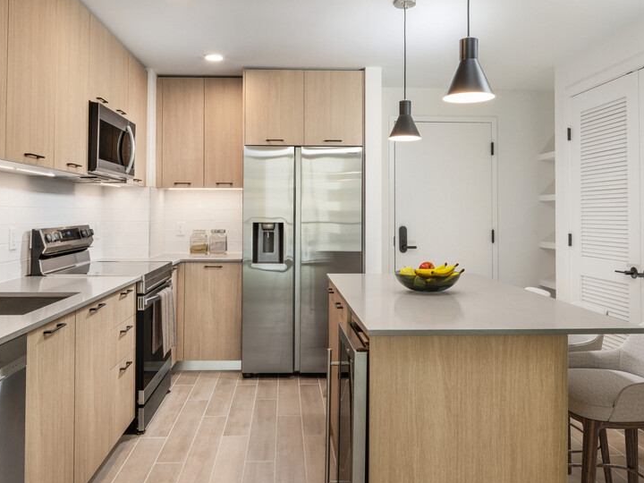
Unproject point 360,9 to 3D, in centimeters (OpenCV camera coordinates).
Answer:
(23, -137, 288)

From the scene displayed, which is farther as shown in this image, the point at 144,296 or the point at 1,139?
the point at 144,296

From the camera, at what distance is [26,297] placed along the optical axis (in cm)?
213

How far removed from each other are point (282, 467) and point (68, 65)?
2.36 metres

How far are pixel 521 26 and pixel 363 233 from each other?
1.81 m

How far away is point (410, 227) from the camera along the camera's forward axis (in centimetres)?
463

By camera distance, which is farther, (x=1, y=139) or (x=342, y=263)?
(x=342, y=263)

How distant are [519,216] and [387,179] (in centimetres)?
132

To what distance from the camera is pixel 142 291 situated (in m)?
2.82

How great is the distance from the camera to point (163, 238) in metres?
4.35

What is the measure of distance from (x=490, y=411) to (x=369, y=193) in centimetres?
251

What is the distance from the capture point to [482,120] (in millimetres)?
4651

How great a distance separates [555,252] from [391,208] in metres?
1.63

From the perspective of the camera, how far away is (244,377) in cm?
388

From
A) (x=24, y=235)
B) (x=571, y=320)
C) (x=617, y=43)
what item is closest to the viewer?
(x=571, y=320)

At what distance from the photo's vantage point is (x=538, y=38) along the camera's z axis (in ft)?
11.1

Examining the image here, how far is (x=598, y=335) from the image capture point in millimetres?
2360

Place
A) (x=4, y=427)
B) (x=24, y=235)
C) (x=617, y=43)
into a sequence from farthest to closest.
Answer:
(x=617, y=43), (x=24, y=235), (x=4, y=427)

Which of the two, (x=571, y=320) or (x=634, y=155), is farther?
(x=634, y=155)

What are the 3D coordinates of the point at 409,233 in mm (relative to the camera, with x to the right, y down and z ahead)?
(824, -80, 4625)

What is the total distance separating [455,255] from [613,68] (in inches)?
78.9

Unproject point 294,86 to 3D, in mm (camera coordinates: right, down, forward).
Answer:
(-220, -1244, 3892)

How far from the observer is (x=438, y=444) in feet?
5.36
